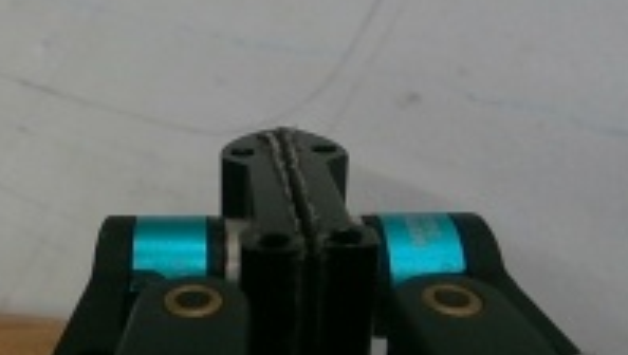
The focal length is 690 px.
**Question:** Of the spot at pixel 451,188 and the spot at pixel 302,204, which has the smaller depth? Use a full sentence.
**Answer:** Weighing the spot at pixel 451,188 against the spot at pixel 302,204 for camera distance, the nearer is the spot at pixel 302,204.

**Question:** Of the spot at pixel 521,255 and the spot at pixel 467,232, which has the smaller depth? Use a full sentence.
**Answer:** Weighing the spot at pixel 521,255 against the spot at pixel 467,232 for camera distance, the nearer is the spot at pixel 467,232.

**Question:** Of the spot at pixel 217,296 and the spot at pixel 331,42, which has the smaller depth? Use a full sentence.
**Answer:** Weighing the spot at pixel 217,296 against the spot at pixel 331,42 for camera distance, the nearer is the spot at pixel 217,296.

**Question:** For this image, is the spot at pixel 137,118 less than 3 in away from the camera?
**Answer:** no

